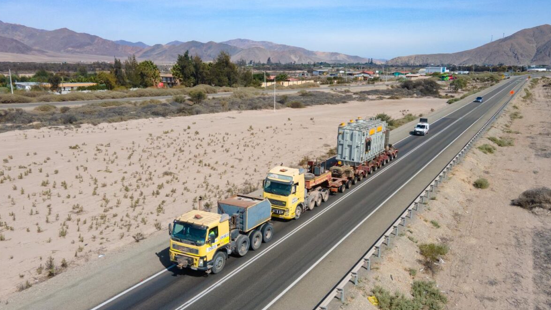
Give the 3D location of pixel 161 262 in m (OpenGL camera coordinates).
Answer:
(-5.19, -4.88, -16.30)

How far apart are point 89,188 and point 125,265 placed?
1229 cm

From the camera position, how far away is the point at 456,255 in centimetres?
1877

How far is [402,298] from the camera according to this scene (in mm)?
13831

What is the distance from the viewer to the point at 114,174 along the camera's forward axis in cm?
2915

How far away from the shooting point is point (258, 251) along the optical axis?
17.2 metres

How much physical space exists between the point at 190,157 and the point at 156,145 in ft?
19.9

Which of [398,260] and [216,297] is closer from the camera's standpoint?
[216,297]

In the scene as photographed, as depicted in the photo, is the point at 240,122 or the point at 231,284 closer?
the point at 231,284

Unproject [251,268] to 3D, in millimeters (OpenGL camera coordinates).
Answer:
(-1068, -4975, -15669)

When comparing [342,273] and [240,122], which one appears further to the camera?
[240,122]

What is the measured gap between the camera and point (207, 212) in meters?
15.6

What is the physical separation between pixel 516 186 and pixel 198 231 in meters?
28.8

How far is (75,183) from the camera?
26.8 m

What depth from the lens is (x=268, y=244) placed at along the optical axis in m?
17.9

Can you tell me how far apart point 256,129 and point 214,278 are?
119 ft

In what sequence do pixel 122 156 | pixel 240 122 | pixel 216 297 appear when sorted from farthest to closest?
pixel 240 122 → pixel 122 156 → pixel 216 297

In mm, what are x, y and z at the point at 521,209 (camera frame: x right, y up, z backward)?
(17515, -3852, -25559)

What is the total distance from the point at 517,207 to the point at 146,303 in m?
25.6

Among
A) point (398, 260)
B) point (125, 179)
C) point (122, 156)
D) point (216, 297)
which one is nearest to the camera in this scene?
point (216, 297)

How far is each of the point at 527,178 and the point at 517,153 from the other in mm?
11498

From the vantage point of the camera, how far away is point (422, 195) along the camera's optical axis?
2369 cm

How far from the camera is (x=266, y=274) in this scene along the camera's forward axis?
15134mm
